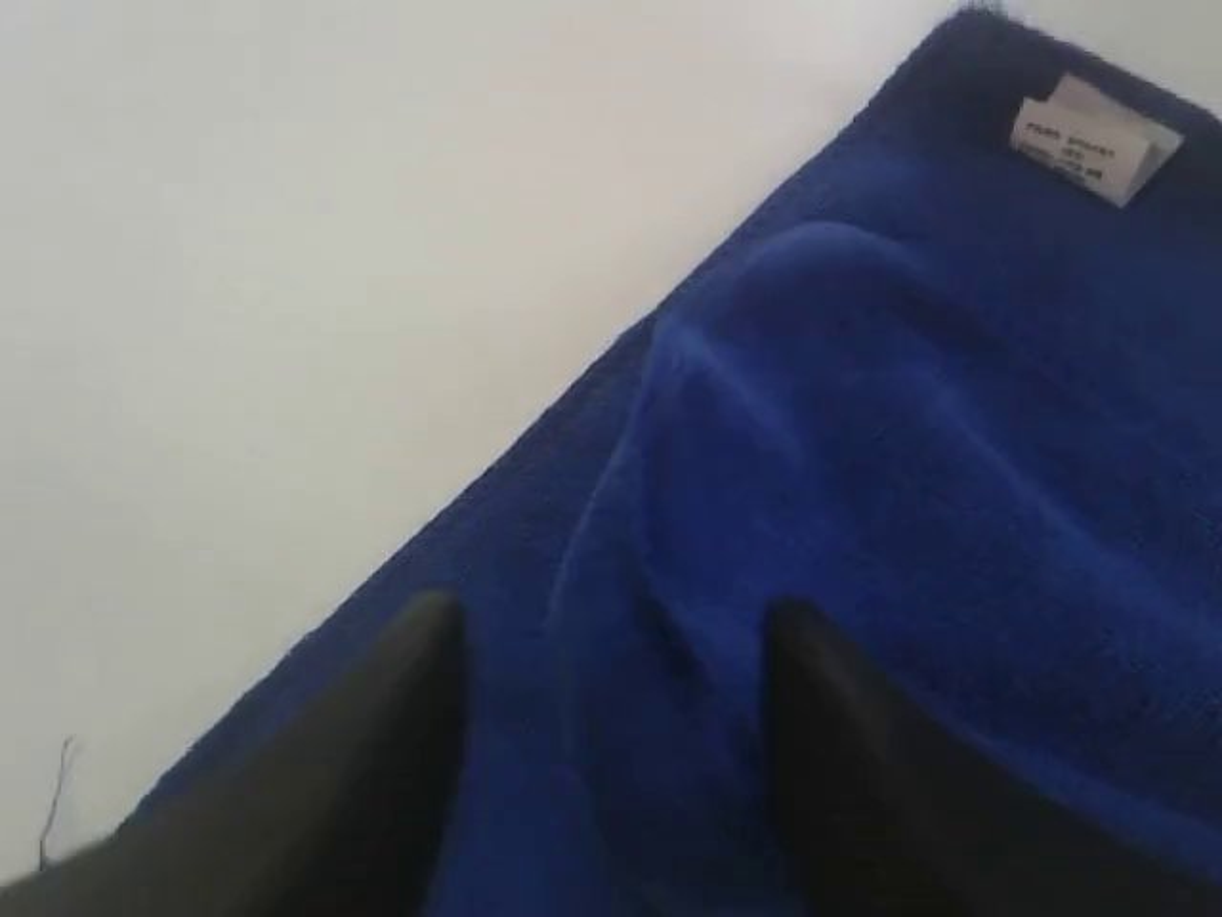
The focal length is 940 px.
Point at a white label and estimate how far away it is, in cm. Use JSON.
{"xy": [1089, 140], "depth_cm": 18.8}
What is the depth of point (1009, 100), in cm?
19.5
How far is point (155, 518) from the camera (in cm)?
22.8
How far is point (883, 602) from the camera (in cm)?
17.1
